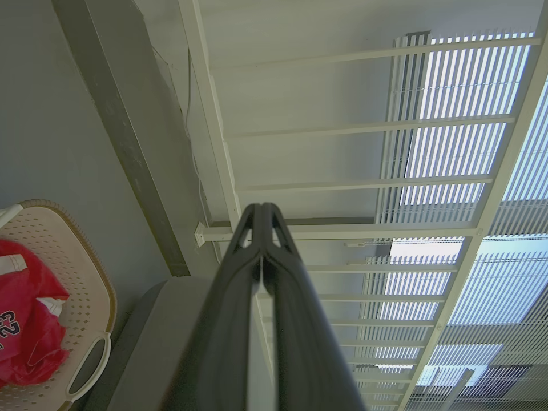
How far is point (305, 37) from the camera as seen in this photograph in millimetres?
827

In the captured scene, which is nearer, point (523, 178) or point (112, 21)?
point (112, 21)

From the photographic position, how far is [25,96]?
17.88 inches

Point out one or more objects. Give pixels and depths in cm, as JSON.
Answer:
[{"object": "basket", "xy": [83, 269], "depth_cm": 45.7}]

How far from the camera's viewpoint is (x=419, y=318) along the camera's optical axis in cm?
139.4

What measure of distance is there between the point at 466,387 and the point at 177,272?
2.15 metres

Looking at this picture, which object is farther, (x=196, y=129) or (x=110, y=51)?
(x=196, y=129)

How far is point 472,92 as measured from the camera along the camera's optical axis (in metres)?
0.83

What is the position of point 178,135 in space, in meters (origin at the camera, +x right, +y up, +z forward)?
(-0.331, 0.246, 0.939)

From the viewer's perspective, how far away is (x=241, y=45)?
2.740ft

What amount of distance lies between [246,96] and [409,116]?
53.9cm

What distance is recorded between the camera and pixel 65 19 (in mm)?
520

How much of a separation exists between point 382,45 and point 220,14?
49.0 centimetres

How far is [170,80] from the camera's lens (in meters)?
0.90

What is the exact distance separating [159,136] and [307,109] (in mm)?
529

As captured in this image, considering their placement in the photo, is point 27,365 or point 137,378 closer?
point 27,365

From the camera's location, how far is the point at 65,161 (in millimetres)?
543

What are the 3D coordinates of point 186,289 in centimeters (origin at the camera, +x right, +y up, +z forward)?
(-23.0, -22.1, 72.8)
